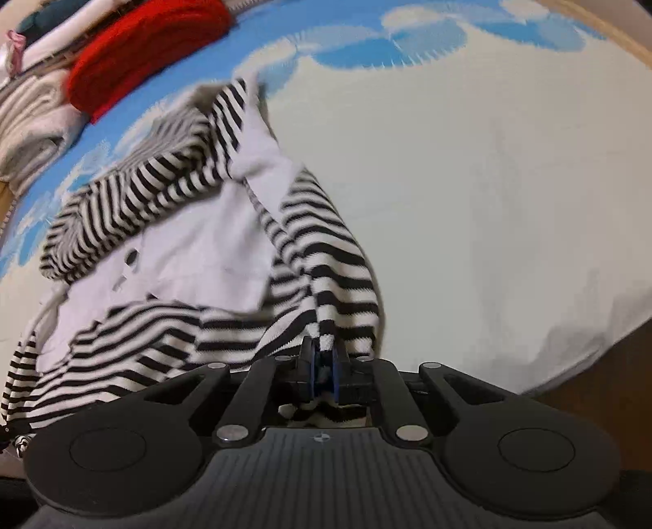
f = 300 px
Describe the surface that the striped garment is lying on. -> It is lying on a pale sheet with a blue pattern along one side.
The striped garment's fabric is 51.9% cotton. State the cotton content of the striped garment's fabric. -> The striped garment's fabric is 51.9% cotton.
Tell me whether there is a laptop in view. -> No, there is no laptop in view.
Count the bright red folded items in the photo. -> There is one bright red folded item.
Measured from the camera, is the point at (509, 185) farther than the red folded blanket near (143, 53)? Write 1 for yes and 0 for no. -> 0
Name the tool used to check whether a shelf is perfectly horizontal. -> A spirit level
